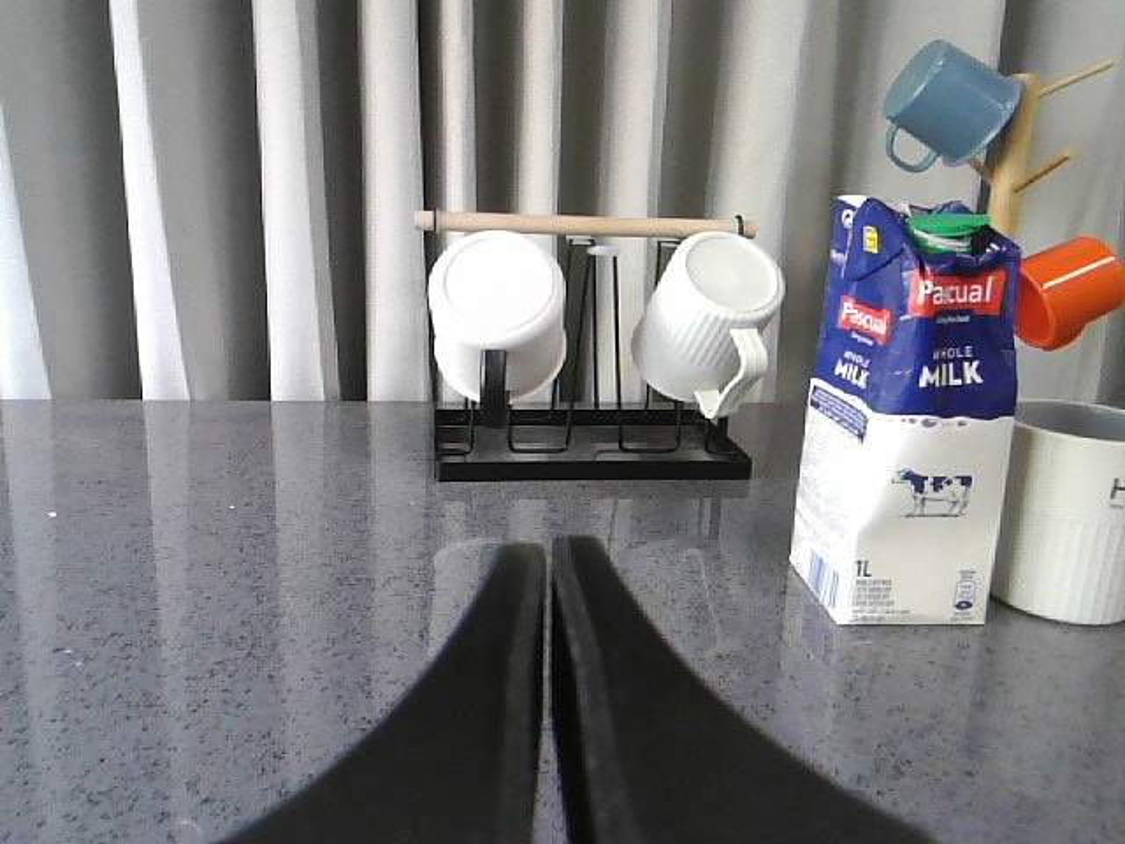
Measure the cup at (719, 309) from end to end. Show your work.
True size ≈ 11.6 cm
Endpoints: (673, 397), (754, 245)
Apparent size = √((754 - 673)² + (397 - 245)²) = 172 px
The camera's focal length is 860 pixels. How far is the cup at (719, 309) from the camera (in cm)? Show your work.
Distance from the camera = focal length × true size / apparent size = 860 × 11.6 / 172 = 58.0 cm
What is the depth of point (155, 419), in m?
0.687
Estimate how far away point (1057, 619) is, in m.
0.427
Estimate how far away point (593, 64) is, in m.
0.745
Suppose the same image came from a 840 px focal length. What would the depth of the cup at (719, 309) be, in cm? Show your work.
Distance from the camera = focal length × true size / apparent size = 840 × 11.6 / 172 = 56.7 cm
